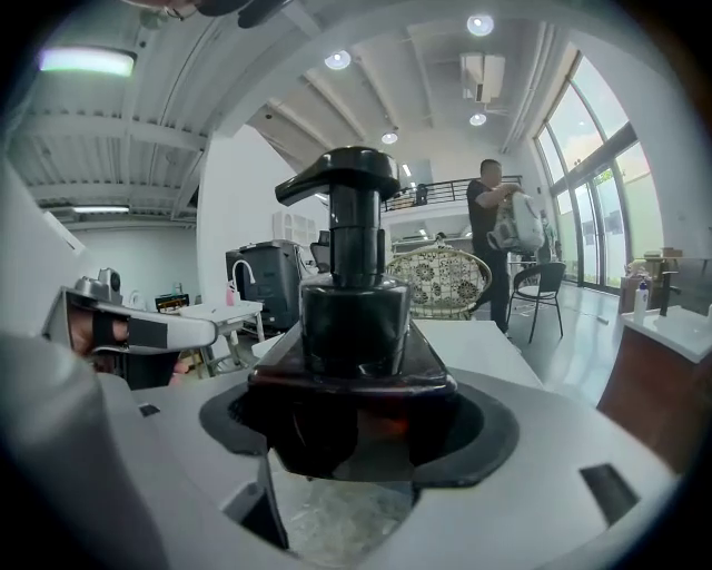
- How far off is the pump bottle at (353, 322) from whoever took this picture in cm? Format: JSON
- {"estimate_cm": 7.8}
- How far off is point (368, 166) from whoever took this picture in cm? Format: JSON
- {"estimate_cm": 7.6}
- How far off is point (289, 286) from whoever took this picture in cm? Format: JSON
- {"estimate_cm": 164.0}
